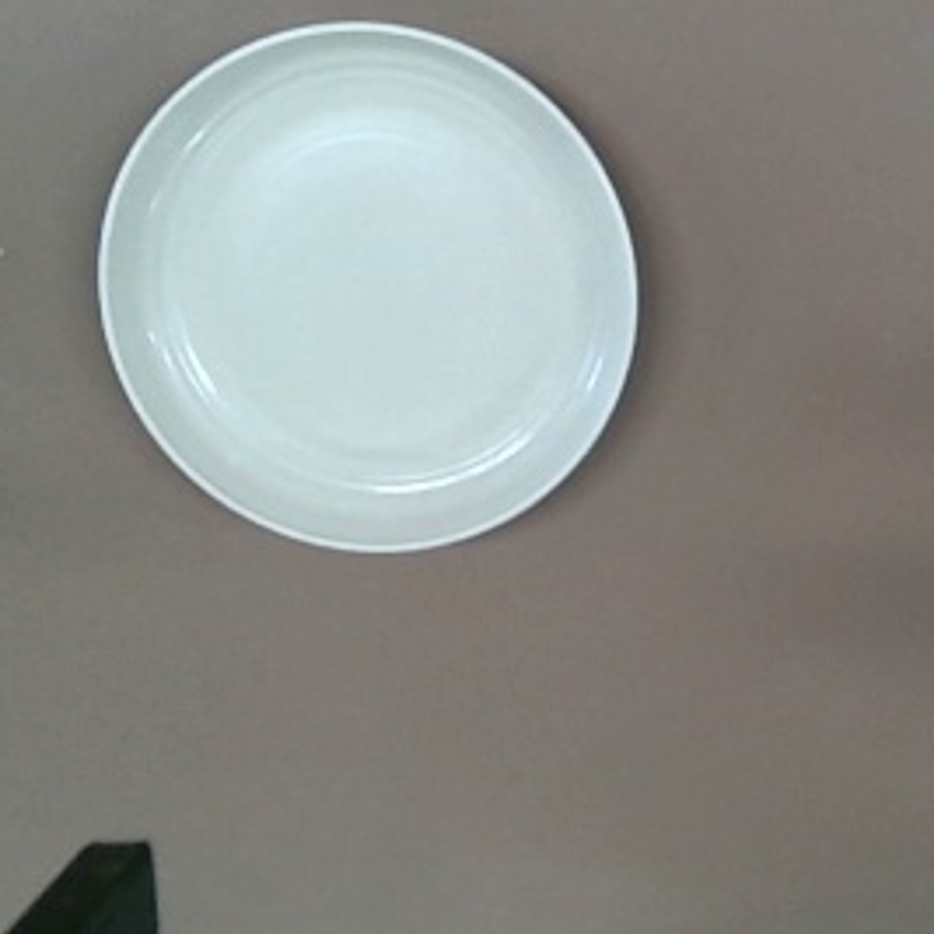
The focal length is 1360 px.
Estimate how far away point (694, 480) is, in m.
0.547
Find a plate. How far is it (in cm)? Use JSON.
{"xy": [372, 278], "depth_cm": 52.0}
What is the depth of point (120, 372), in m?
0.508
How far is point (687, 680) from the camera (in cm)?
57.0
